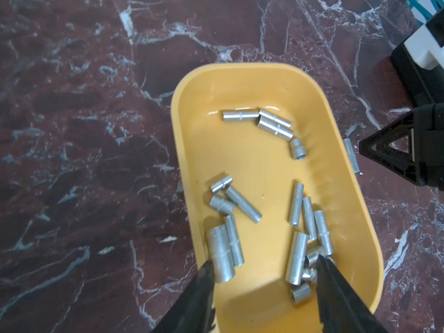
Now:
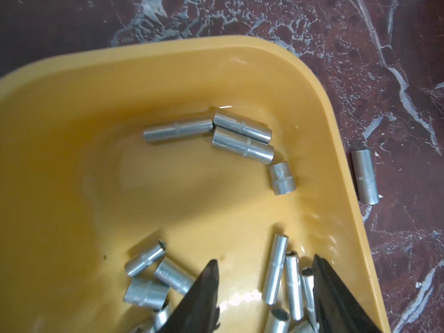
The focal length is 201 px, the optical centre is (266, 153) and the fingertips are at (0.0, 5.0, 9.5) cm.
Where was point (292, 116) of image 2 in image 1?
[304, 113]
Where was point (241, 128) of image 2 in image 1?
[275, 118]
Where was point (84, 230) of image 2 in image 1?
[189, 161]
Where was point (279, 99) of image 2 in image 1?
[296, 104]
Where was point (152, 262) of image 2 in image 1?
[225, 186]
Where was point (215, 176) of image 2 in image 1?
[258, 144]
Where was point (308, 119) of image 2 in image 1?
[316, 114]
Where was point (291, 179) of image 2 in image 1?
[303, 148]
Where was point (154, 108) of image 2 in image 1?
[227, 102]
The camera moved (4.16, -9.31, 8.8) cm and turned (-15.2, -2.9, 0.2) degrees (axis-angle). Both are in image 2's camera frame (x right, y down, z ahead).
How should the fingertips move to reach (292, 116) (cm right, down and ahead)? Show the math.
Match in image 1: (304, 113)
Lens distortion: small
Corrected for the turn = (304, 113) rotated by (15.2, 2.9, -0.2) degrees = (319, 52)
Shift in y = 52 − 116 = -64 px
Pixels from centre = 52 − 153 = -101 px
Depth = (focal length × move down − pixels from centre × move ahead) ÷ shift = (201 × (-9.31) − (-101) × 8.8) ÷ (-64) = (-1871.31 − (-888.8)) ÷ (-64) = -982.51 ÷ (-64) = 15.4 cm
Right of the camera ≈ 1.9 cm
Down from the camera ≈ -2.6 cm
From the fingertips = (right, down, depth) − fingertips = (1.9, -2.6, 15.4) − (0.0, 5.0, 9.5) = (1.9, -7.6, 5.9) cm
Between the fingers? no
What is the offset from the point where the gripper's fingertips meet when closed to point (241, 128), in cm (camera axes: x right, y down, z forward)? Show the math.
Match in image 1: (275, 118)
Lens distortion: small
Corrected for the turn = (275, 118) rotated by (15.2, 2.9, -0.2) degrees = (286, 59)
Shift in y = 59 − 128 = -69 px
Pixels from centre = 59 − 153 = -94 px
Depth = (focal length × move down − pixels from centre × move ahead) ÷ shift = (201 × (-9.31) − (-94) × 8.8) ÷ (-69) = (-1871.31 − (-827.2)) ÷ (-69) = -1044.11 ÷ (-69) = 15.1 cm
Right of the camera = (x − centre x) × depth ÷ focal length = (241 − 266) × 15.1 ÷ 201 = -1.9 cm
Down from the camera = (y − centre y) × depth ÷ focal length = (128 − 153) × 15.1 ÷ 201 = -1.9 cm
From the fingertips = (right, down, depth) − fingertips = (-1.9, -1.9, 15.1) − (0.0, 5.0, 9.5) = (-1.9, -6.9, 5.6) cm
Between the fingers? no
